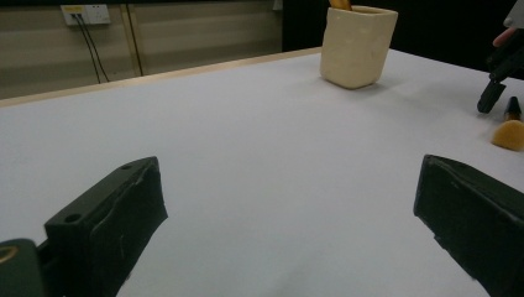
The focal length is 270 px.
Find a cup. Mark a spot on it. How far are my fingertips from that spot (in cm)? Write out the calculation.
Where the fingertips would meet: pixel (285, 166), depth: about 11.4 cm
Cup: pixel (359, 42), depth: about 37.7 cm
Ahead = object depth - fingertip depth = 37.7 - 11.4 = 26.3 cm
Right of the fingertips: about 12.7 cm
Down from the fingertips: about -15.7 cm
Total distance = sqrt(ahead^2 + right^2 + down^2) = sqrt(26.3^2 + 12.7^2 + (-15.7)^2) = 33.2 cm
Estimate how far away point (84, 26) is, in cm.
118.4
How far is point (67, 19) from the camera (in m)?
1.125
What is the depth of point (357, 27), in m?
0.369
